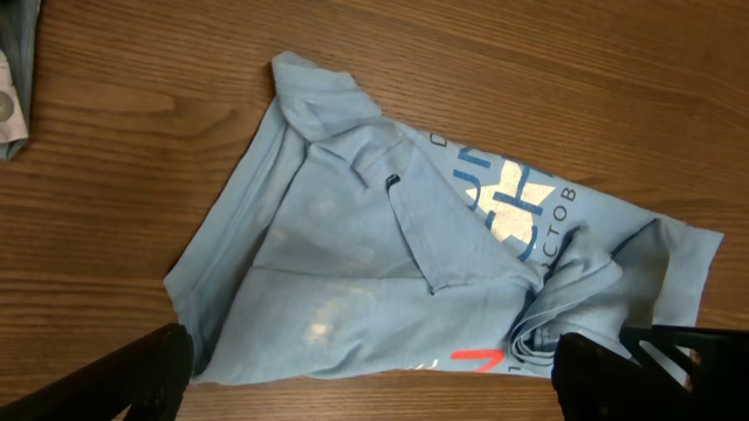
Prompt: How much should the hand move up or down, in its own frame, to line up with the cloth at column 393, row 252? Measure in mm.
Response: Down by 83 millimeters

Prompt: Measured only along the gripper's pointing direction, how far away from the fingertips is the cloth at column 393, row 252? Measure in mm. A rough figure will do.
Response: Approx. 176 millimeters

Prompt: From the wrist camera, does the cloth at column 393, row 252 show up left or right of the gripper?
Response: Right

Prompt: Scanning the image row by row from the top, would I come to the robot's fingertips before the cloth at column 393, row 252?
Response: No

